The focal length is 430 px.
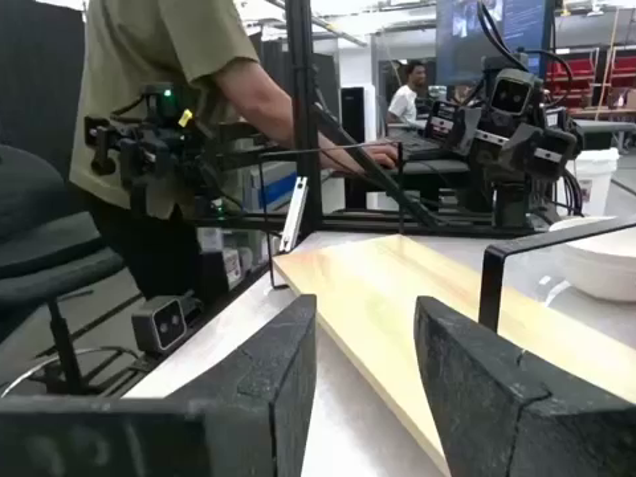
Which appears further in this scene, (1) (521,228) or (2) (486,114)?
(1) (521,228)

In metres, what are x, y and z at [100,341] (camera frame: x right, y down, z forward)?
(-0.937, 0.442, 1.839)

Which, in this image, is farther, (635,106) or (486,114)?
(635,106)

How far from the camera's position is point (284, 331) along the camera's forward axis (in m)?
0.081

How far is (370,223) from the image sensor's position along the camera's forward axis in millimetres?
887

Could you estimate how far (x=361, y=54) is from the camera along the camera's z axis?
3713 millimetres

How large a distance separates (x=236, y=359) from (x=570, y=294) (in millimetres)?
539

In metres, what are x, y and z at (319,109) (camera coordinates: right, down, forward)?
(0.004, -0.228, 0.756)

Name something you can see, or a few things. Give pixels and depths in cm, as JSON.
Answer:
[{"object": "person", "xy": [160, 43], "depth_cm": 72.4}]

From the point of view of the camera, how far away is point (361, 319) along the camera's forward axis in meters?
0.378

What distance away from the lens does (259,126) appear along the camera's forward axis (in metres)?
0.764

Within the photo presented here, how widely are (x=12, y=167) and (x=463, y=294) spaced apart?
169.7 cm

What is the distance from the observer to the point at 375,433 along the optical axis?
0.311 m

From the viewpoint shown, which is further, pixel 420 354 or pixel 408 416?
pixel 408 416

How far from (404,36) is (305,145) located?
3303mm

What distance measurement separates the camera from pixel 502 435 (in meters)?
0.062

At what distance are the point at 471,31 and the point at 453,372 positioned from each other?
1.631 m

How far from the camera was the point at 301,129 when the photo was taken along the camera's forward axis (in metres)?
0.753
